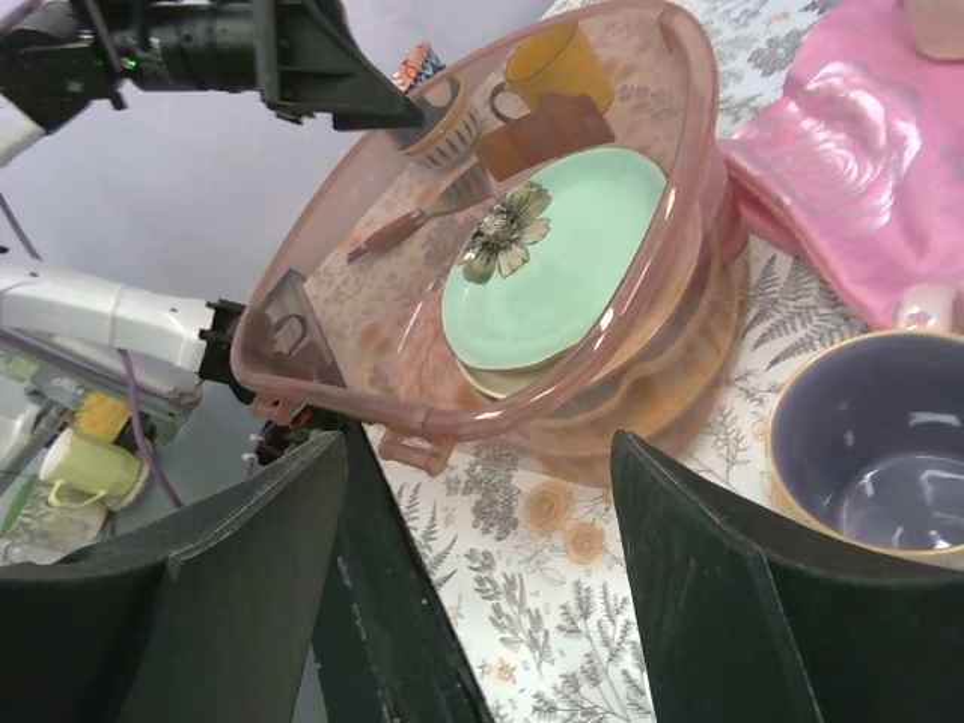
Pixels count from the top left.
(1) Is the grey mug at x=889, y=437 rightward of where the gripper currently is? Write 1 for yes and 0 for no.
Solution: 1
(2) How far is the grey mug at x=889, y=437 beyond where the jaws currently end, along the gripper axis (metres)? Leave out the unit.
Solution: 0.069
